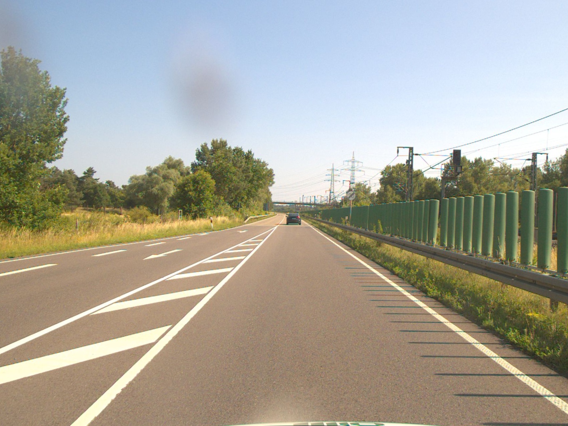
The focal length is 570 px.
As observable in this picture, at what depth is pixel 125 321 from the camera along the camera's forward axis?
807 cm

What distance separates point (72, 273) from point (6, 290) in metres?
2.88

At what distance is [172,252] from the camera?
2104cm

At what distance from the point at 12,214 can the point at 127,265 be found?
40.8 ft

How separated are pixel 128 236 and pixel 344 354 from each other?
25467 millimetres

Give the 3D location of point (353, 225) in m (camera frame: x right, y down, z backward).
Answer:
(4.38, 0.77, -35.91)

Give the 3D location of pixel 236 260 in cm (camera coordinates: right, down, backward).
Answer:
(-146, 140, -1783)

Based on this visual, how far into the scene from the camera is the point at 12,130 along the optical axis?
79.1ft

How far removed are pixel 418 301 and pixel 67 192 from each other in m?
22.9

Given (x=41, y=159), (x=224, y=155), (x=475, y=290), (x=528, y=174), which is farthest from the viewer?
(x=224, y=155)

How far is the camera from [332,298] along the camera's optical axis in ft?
33.7

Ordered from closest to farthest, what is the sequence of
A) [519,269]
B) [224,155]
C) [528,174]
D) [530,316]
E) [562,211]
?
[530,316], [562,211], [519,269], [528,174], [224,155]

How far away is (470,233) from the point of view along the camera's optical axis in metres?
12.8

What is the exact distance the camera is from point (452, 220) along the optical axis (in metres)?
14.1

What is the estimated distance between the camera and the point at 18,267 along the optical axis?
1562 centimetres

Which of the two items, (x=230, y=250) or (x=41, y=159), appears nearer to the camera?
(x=230, y=250)

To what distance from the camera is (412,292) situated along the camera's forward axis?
10995 mm

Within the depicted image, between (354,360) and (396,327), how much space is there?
1781 mm

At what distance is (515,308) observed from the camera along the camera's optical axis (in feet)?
28.3

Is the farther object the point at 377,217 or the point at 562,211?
the point at 377,217

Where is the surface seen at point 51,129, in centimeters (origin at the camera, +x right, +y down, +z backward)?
(-1066, -364, -2675)

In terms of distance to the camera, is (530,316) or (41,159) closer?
(530,316)

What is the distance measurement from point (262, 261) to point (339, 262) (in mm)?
2392
